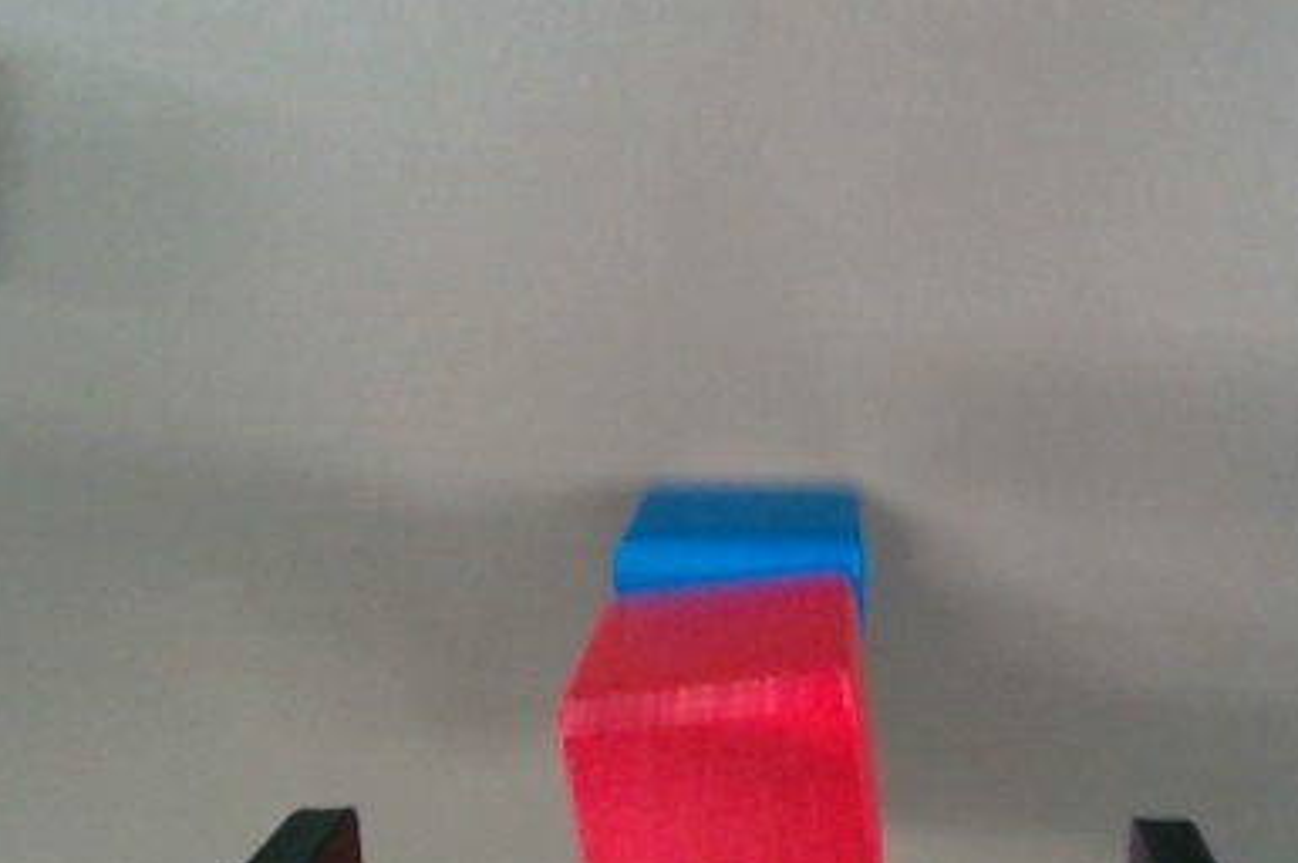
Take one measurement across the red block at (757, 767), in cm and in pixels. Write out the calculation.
True size ≈ 4.6 cm
Opposite edges: (576, 787), (871, 756)
Size in pixels = √((871 − 576)² + (787 − 756)²) = 297 px
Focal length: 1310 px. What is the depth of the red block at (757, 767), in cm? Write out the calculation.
Depth = focal length × true size / size in pixels = 1310 × 4.6 / 297 = 20.3 cm
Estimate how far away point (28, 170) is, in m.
0.287
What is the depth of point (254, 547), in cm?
30.4
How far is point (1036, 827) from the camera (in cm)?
31.9
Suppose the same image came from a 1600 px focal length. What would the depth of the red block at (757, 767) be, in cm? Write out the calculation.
Depth = focal length × true size / size in pixels = 1600 × 4.6 / 297 = 24.8 cm
